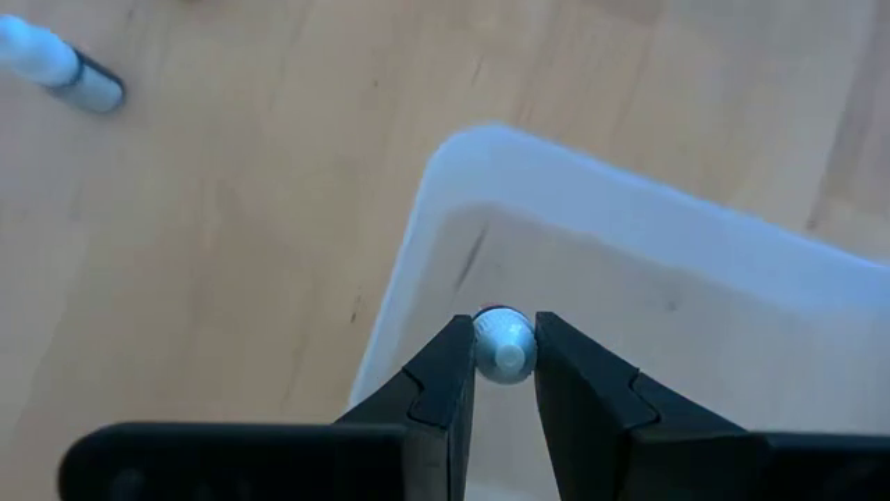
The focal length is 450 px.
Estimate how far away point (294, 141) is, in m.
0.184
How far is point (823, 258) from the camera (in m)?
0.200
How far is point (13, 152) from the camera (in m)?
0.174
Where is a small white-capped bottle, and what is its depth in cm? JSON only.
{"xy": [38, 56], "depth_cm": 14.4}
